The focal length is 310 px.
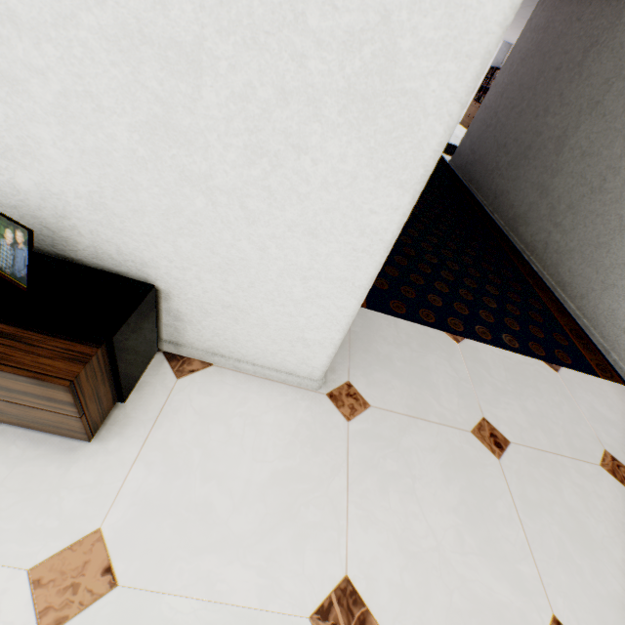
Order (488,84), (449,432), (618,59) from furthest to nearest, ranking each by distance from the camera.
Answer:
(488,84)
(618,59)
(449,432)

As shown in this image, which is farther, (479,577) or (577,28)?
(577,28)

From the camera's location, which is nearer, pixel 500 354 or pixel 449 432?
pixel 449 432

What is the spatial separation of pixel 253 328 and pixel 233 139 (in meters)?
0.68

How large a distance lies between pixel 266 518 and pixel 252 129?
3.82 feet

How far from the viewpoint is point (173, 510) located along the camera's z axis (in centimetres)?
97

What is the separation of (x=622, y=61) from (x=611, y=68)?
98mm

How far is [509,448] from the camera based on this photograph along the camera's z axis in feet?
5.03

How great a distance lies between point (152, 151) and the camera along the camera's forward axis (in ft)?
2.77

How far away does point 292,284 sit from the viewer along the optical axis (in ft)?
3.57

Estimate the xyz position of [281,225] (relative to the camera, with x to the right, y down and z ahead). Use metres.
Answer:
(-0.09, -0.27, 0.95)

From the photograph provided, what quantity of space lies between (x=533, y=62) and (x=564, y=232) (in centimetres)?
322

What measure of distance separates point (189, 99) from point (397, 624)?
156cm

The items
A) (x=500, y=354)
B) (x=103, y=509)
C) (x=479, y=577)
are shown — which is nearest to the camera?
(x=103, y=509)

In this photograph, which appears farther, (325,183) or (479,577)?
(479,577)

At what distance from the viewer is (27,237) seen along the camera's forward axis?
0.90 meters

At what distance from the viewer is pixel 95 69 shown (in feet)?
2.42

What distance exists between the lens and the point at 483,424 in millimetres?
1601

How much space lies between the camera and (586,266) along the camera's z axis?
2850 mm

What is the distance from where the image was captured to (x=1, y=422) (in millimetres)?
989

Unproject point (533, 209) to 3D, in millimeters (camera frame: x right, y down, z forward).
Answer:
(2624, -1222, 3707)

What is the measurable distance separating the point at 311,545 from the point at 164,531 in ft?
1.49

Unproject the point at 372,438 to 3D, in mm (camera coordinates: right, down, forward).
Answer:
(260, 548, 1354)
